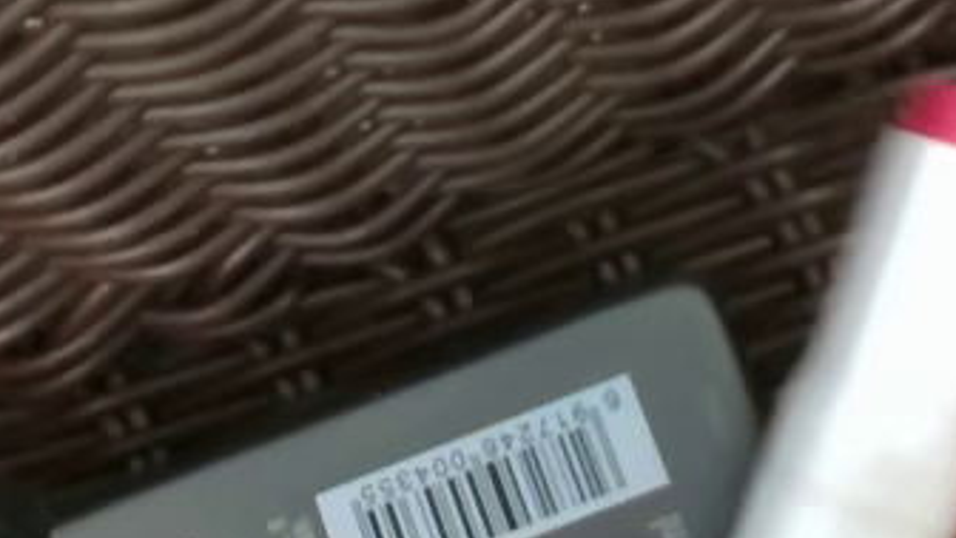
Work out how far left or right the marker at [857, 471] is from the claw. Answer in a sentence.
Relative to the jaws, the side-to-side position of the marker at [857, 471] is 2.9 centimeters right.
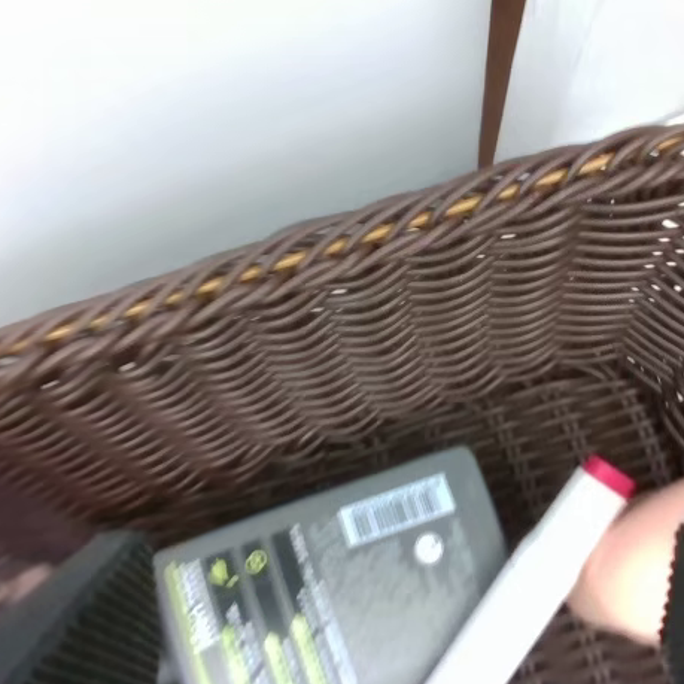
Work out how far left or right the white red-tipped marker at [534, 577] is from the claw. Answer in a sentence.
Relative to the jaws, the side-to-side position of the white red-tipped marker at [534, 577] is 3.6 centimeters right.
